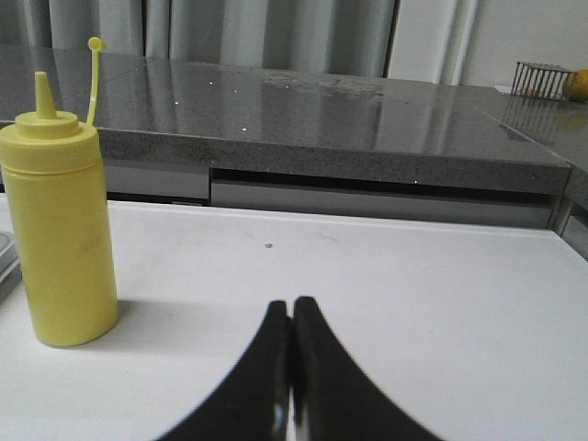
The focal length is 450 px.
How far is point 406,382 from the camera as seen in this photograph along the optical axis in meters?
0.35

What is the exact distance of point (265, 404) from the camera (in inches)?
2.76

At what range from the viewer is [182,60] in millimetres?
1098

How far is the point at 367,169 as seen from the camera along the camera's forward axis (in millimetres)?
570

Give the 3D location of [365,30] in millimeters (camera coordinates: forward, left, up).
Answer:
(1105, -179, 434)

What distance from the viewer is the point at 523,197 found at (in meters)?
0.61

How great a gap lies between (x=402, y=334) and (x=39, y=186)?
30.5cm

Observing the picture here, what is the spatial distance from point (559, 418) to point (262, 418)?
34.8cm

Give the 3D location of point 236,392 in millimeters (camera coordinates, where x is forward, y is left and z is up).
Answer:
(74, 9, -30)

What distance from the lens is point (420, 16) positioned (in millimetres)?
1067

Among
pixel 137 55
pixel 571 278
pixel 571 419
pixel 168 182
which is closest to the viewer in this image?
pixel 571 419

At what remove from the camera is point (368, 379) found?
0.08m

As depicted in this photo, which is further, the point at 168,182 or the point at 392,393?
the point at 168,182

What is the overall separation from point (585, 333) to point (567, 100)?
79.3cm

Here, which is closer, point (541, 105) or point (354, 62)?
point (541, 105)

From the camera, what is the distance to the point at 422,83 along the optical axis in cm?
109.1

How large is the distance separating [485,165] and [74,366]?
0.49 meters

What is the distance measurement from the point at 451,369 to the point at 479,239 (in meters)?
0.26

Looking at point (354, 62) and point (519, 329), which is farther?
point (354, 62)

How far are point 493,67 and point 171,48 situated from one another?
2.571 feet

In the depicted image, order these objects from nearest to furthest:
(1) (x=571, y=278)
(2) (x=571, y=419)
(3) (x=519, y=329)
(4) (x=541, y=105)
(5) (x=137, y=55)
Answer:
1. (2) (x=571, y=419)
2. (3) (x=519, y=329)
3. (1) (x=571, y=278)
4. (4) (x=541, y=105)
5. (5) (x=137, y=55)

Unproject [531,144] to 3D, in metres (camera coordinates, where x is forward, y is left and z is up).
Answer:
(0.655, -0.344, 0.093)

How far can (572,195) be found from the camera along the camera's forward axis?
0.57 meters
